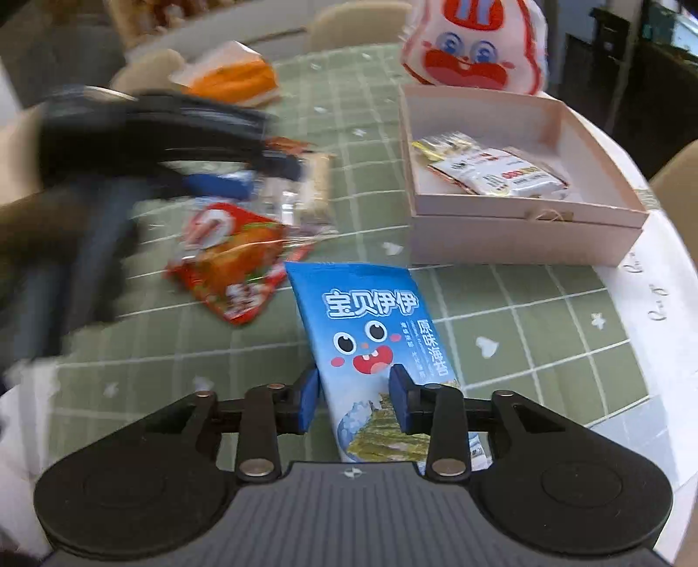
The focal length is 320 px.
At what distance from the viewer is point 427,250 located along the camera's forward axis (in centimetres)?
23.2

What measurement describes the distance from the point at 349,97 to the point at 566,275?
39.8 cm

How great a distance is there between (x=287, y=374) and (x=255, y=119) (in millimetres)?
155

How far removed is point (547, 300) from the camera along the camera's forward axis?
21.2cm

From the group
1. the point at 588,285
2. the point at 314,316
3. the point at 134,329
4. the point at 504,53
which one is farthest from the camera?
the point at 504,53

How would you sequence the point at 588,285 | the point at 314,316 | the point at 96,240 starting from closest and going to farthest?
the point at 96,240 → the point at 314,316 → the point at 588,285

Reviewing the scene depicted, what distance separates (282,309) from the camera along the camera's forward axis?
0.773 ft

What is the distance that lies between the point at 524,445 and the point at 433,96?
13.66 inches

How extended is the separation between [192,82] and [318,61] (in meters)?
0.241

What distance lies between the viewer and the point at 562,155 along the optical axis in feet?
0.969

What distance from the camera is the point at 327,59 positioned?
499mm

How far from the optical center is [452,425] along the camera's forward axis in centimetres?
7.1

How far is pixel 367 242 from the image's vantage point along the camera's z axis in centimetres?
26.3

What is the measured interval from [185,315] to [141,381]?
67 mm

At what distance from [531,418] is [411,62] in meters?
0.483

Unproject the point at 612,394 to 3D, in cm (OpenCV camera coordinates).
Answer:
(18.3, 7.0, 16.6)

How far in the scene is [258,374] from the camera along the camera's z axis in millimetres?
210

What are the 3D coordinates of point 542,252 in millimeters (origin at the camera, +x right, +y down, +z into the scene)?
(146, -32, 219)

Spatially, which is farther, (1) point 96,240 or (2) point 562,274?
(2) point 562,274

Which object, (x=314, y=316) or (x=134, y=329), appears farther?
(x=134, y=329)

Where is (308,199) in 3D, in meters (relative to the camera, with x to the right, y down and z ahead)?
(-0.040, -0.086, 0.286)

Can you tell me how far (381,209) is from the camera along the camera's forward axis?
282 millimetres

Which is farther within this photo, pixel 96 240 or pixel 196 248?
pixel 196 248
